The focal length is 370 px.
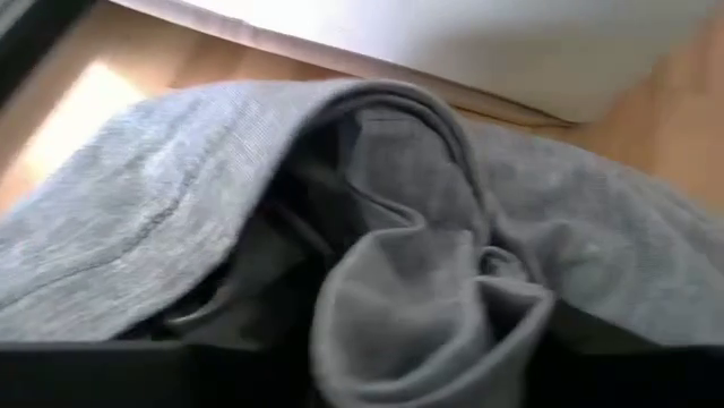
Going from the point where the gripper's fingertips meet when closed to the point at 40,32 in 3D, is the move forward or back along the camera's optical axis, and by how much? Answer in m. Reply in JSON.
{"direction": "forward", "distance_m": 0.028}

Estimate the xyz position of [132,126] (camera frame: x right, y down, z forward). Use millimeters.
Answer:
(-69, -24, 108)

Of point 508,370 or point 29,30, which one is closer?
point 508,370

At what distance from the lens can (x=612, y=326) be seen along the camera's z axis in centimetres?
6.4

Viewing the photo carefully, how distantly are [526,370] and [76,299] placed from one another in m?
0.104

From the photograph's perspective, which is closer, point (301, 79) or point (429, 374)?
point (429, 374)

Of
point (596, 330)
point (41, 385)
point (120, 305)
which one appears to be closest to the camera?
point (41, 385)

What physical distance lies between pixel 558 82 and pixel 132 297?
5.29 inches

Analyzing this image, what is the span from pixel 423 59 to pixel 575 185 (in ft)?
0.202

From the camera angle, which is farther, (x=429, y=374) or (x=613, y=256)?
(x=613, y=256)

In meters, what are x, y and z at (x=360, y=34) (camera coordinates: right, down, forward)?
(-0.001, -0.059, 0.125)

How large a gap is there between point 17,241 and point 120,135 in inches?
1.54

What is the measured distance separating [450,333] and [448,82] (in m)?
0.082

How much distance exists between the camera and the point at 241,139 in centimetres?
9.1

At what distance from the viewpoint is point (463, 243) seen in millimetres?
96

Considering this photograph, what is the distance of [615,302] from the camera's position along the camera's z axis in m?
0.095

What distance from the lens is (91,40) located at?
0.441ft

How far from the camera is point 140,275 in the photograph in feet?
0.292

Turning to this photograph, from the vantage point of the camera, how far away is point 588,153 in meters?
0.108

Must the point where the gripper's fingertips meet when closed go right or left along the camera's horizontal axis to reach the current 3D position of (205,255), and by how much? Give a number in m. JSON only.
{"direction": "left", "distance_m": 0.048}

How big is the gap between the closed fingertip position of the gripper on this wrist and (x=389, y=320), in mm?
37

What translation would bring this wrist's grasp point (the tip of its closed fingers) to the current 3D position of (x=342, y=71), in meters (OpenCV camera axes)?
(-0.018, -0.064, 0.013)

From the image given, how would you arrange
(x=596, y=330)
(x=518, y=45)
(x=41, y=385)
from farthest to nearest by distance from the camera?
1. (x=518, y=45)
2. (x=596, y=330)
3. (x=41, y=385)

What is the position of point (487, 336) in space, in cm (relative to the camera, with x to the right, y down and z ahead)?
(2.4, 2.5, 7.0)

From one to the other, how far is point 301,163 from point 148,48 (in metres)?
0.083

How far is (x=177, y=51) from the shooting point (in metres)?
0.130

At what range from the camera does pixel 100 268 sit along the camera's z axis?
0.092m
